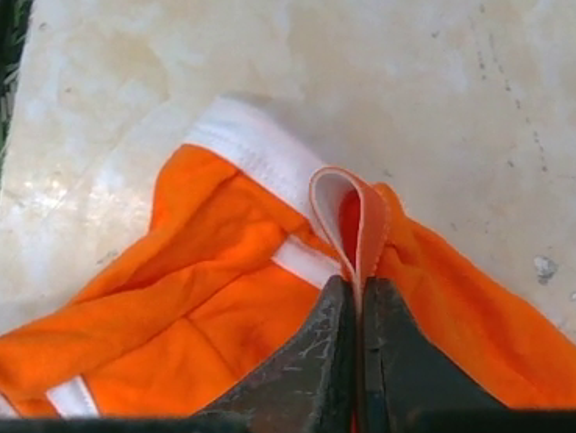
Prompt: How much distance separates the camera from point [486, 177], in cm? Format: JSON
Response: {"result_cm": 21.2}

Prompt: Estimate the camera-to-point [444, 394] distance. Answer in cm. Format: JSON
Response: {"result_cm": 8.3}

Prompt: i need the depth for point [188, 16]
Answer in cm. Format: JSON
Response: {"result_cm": 20.4}

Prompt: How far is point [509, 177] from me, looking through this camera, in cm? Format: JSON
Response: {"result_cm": 21.3}

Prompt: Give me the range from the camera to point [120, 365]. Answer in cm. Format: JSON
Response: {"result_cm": 17.6}

